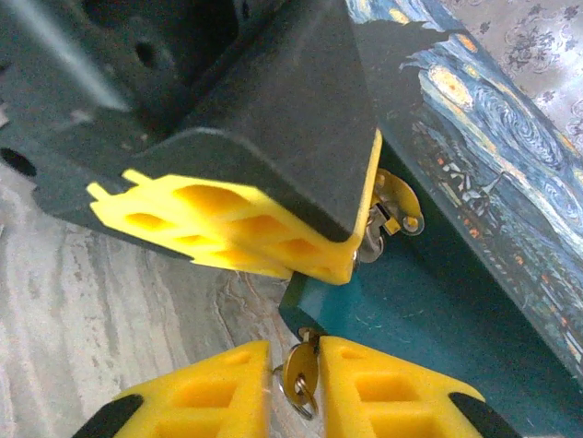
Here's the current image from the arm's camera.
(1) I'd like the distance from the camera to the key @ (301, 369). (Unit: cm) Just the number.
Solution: 8.8
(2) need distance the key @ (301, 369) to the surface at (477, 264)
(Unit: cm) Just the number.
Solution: 5.4
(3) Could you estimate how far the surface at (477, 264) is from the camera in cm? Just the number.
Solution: 9.5
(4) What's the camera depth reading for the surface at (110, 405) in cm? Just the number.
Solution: 6.2
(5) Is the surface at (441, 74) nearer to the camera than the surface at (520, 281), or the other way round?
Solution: surface at (520, 281)
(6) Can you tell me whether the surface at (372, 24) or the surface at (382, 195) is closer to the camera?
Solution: surface at (382, 195)
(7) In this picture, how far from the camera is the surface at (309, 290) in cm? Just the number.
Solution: 9.2
